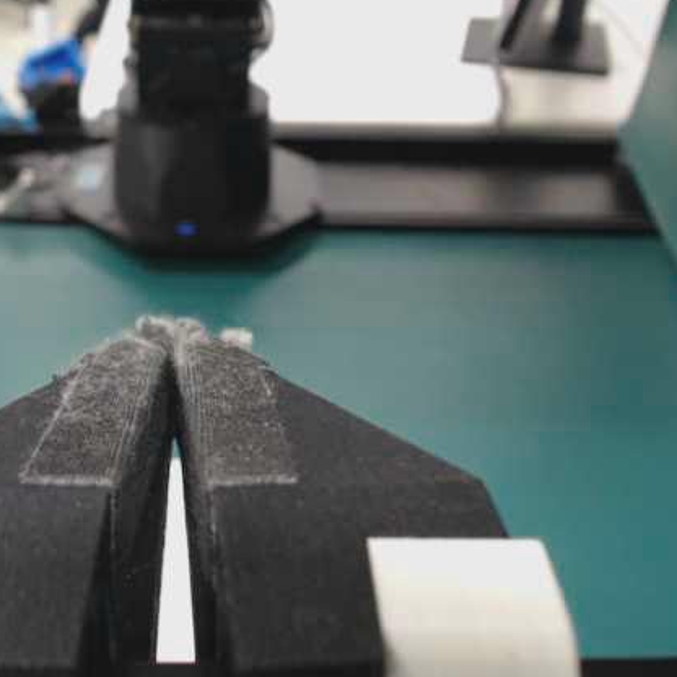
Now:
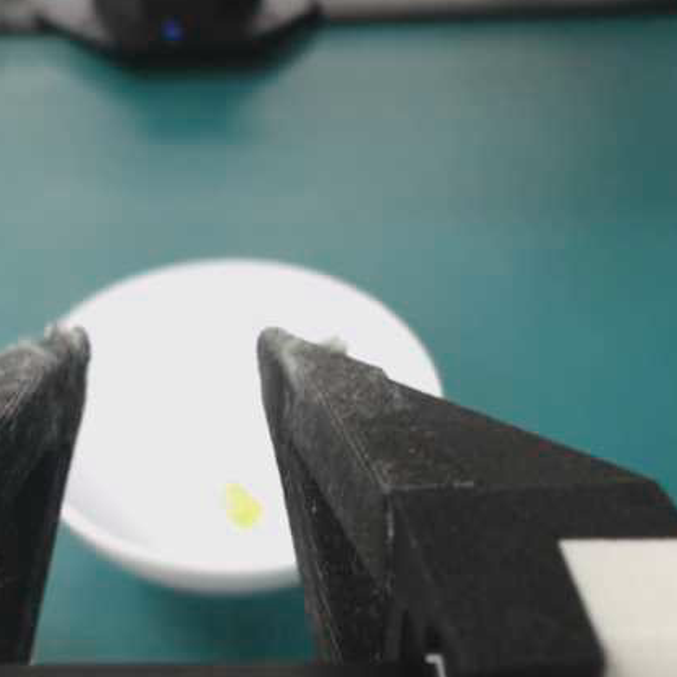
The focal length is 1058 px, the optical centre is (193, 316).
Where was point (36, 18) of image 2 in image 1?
[62, 209]
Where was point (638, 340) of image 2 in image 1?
[606, 547]
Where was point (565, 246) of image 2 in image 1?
[540, 453]
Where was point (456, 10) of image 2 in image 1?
[445, 223]
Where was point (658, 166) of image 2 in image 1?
[627, 381]
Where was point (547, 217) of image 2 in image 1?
[524, 424]
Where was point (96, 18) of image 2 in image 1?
[117, 213]
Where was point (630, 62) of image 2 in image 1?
[604, 280]
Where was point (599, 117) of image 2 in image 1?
[574, 331]
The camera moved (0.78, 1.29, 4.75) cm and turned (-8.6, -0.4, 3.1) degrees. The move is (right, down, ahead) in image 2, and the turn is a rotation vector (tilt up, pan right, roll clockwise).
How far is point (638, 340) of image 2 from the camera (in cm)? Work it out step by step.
In image 1: (606, 547)
Lens distortion: small
With the camera's turn undone = (606, 547) rotated by (8.6, 0.4, -3.1) degrees = (614, 363)
Shift in x = 614 - 638 = -24 px
Pixels from centre = 614 - 193 = 421 px
Depth = (focal length × move right - pixels from centre × move ahead) / shift = (1058 × 0.78 - 421 × 4.75) / (-24) = (825.24 - 1999.75) / (-24) = -1174.51 / (-24) = 48.9 cm
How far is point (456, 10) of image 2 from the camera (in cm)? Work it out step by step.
In image 1: (445, 223)
Lens distortion: small
With the camera's turn undone = (445, 223) rotated by (8.6, 0.4, -3.1) degrees = (450, 45)
Shift in y = 45 - 10 = 35 px
Pixels from centre = 45 - 316 = -271 px
Depth = (focal length × move down - pixels from centre × move ahead) / shift = (1058 × 1.29 - (-271) × 4.75) / 35 = (1364.82 - (-1287.25)) / 35 = 2652.07 / 35 = 75.8 cm
